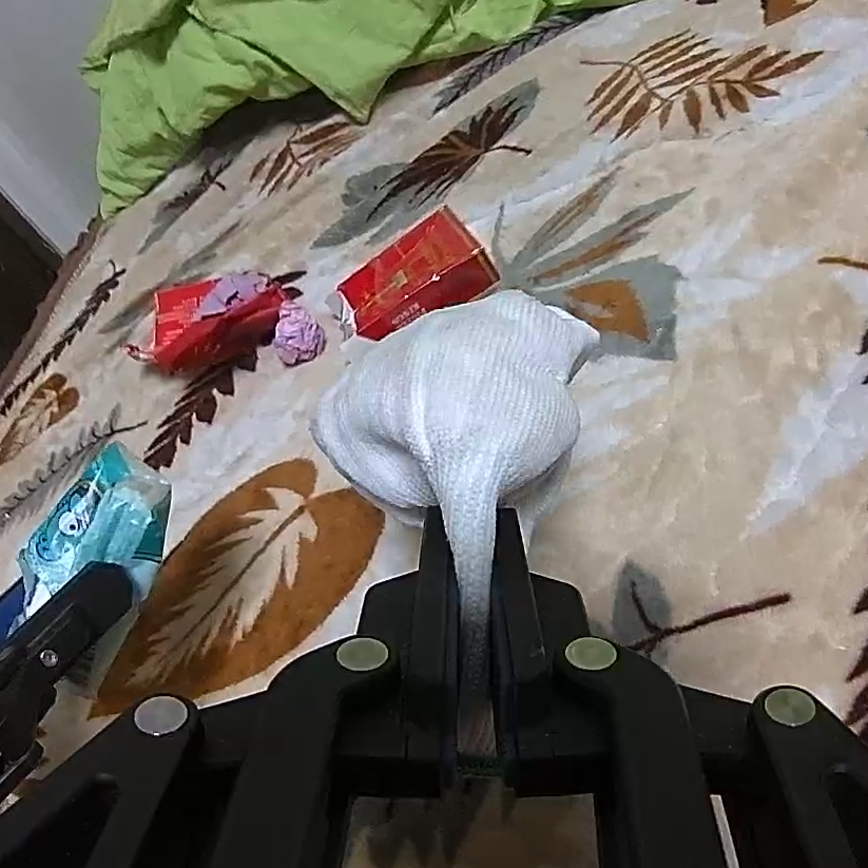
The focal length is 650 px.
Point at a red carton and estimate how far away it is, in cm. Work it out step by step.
Position in the image: (437, 266)
Edges: (350, 324), (477, 239)
Size in pixels = sqrt((477 - 350)**2 + (324 - 239)**2) = 153 px
Physical size ~ 8.0 cm
Distance = focal length * physical size / size in pixels = 650 * 8.0 / 153 = 34.0 cm
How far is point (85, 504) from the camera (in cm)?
18.4
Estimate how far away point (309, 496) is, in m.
0.283
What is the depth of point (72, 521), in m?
0.181
